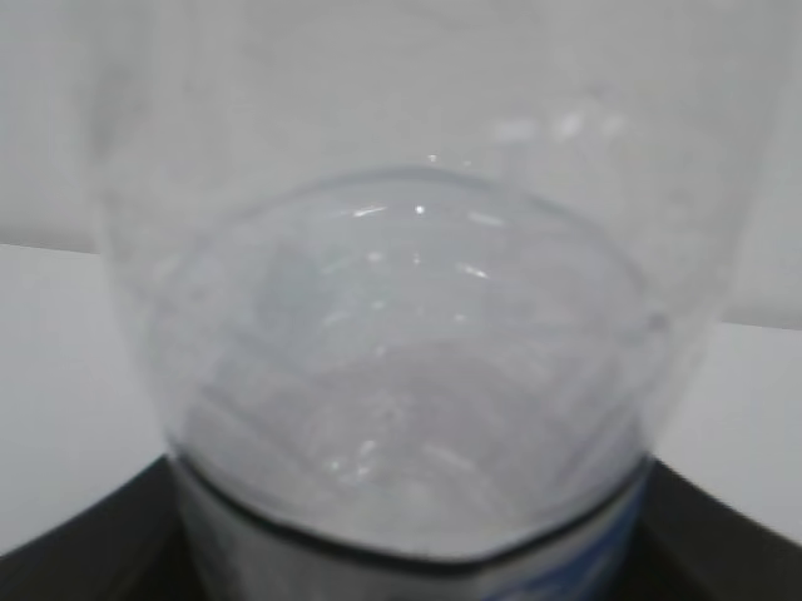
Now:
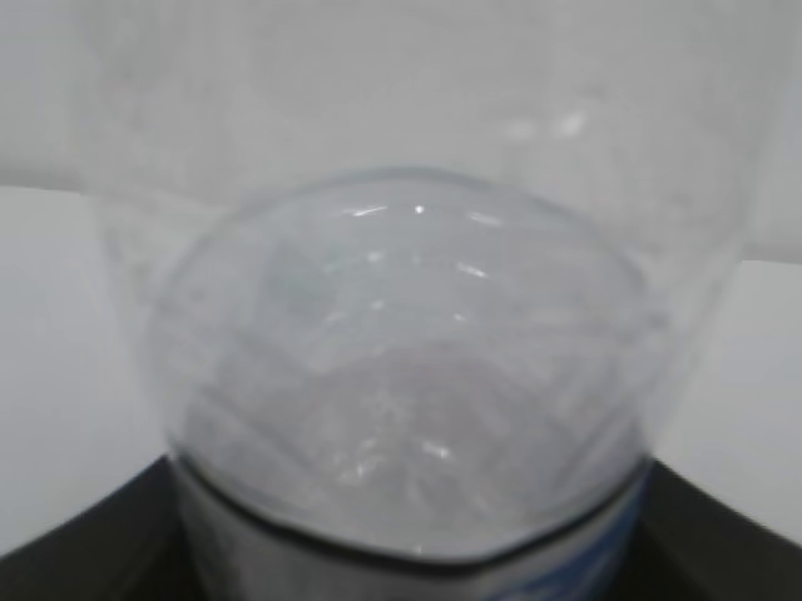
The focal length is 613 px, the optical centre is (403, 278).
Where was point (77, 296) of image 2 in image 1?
[113, 355]
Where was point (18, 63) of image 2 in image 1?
[60, 144]
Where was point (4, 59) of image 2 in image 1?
[48, 140]
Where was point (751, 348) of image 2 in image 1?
[702, 404]
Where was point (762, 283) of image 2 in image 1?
[716, 344]
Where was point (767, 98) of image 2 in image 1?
[716, 184]
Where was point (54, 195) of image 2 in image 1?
[88, 259]
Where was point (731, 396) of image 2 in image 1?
[682, 448]
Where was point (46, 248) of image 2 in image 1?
[84, 310]
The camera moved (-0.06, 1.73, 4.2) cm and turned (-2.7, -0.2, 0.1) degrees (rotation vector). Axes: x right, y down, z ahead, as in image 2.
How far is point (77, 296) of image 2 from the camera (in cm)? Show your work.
Same point in image 1: (113, 355)
Lens distortion: small
Corrected for the turn = (113, 355) rotated by (2.7, 0.2, -0.1) degrees = (117, 326)
Shift in x = 117 - 77 = 40 px
Pixels from centre = 117 - 403 = -286 px
Depth = (focal length * move right - pixels from centre * move ahead) / shift = (613 * (-0.06) - (-286) * 4.2) / 40 = (-36.78 - (-1201.2)) / 40 = 1164.42 / 40 = 29.1 cm
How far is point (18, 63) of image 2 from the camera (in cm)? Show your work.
Same point in image 1: (60, 144)
Lens distortion: small
Corrected for the turn = (60, 144) rotated by (2.7, 0.2, -0.1) degrees = (59, 114)
Shift in y = 114 - 63 = 51 px
Pixels from centre = 114 - 278 = -164 px
Depth = (focal length * move down - pixels from centre * move ahead) / shift = (613 * 1.73 - (-164) * 4.2) / 51 = (1060.49 - (-688.8)) / 51 = 1749.29 / 51 = 34.3 cm
